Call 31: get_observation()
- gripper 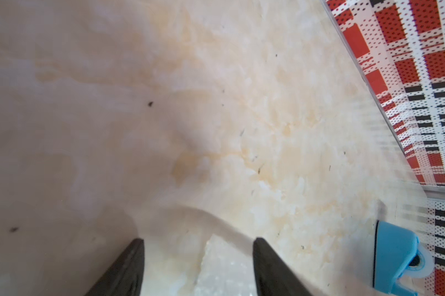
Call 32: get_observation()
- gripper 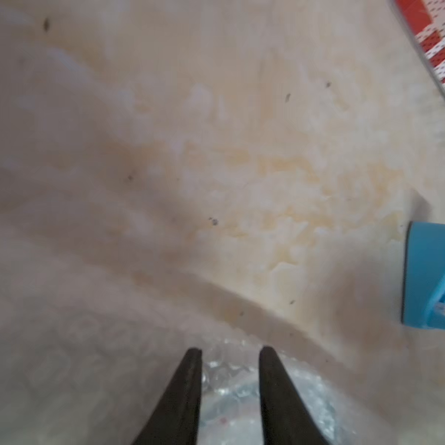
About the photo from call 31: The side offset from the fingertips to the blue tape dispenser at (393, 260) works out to 11.9 in to the right.
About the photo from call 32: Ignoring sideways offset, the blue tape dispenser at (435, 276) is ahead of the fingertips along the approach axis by 4.8 in.
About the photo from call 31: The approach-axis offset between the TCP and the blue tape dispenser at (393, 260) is 4.4 in.
